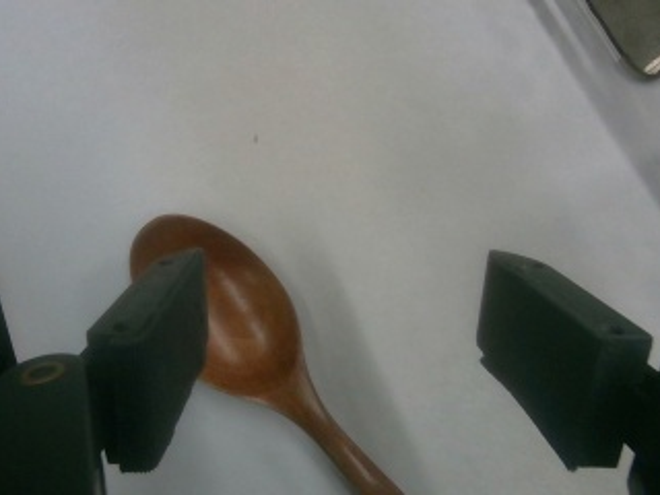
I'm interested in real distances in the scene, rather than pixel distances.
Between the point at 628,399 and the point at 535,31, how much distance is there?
18.0 cm

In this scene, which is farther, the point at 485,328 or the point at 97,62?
the point at 97,62

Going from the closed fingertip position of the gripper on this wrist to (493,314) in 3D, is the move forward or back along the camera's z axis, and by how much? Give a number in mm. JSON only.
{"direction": "back", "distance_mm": 19}

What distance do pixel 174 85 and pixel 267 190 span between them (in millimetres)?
56

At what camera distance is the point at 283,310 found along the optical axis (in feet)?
0.464

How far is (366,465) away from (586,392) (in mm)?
87

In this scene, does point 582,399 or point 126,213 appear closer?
point 582,399

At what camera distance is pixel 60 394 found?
0.059 m

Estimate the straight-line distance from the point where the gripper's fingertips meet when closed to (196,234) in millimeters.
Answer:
54

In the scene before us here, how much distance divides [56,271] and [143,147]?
54 mm

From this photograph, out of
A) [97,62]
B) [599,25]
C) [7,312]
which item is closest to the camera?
[7,312]

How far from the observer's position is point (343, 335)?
157mm

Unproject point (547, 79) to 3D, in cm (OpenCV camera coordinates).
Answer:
(9.2, -7.1, 19.5)

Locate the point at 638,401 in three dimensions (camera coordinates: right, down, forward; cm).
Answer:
(4.5, 2.3, 6.9)

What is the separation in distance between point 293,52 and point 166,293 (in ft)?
0.449

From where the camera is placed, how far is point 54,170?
0.157 metres

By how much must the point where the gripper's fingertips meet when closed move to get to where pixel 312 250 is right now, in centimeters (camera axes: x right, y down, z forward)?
(-0.8, -0.5, 5.0)

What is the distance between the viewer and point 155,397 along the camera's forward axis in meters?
0.069

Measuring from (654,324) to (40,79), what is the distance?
0.822ft

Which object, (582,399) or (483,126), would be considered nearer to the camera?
(582,399)

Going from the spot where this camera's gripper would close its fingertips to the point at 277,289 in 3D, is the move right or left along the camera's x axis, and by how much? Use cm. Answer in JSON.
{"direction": "left", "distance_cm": 1.9}

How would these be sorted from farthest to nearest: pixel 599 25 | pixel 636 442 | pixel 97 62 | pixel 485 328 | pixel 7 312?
1. pixel 599 25
2. pixel 97 62
3. pixel 7 312
4. pixel 485 328
5. pixel 636 442

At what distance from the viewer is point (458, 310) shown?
16.5 centimetres

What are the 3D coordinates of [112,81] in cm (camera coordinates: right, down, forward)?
(-8.4, -6.4, 16.8)

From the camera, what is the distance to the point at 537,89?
0.632 feet

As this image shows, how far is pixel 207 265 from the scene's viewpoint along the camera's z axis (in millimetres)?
138

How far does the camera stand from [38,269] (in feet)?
0.485
